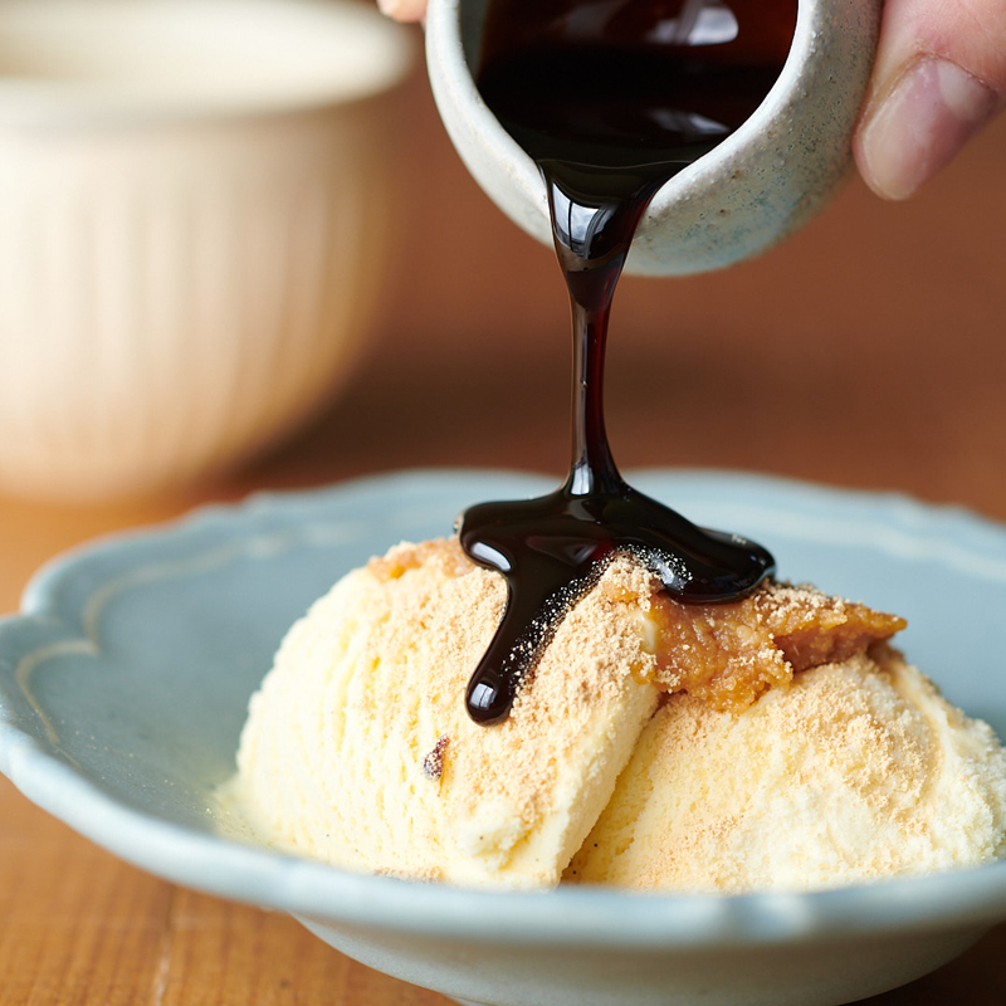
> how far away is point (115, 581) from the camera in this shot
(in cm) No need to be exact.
It's roughly 29 centimeters from the lens.
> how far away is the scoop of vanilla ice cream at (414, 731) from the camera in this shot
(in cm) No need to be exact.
It's roughly 23 centimeters from the lens.
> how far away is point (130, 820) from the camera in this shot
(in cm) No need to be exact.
It's roughly 20 centimeters from the lens.
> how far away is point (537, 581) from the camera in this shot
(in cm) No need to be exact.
It's roughly 23 centimeters from the lens.
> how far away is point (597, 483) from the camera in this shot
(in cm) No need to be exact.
It's roughly 24 centimeters from the lens.
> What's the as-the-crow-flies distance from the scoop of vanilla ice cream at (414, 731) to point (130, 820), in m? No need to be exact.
Somewhere around 0.04 meters.
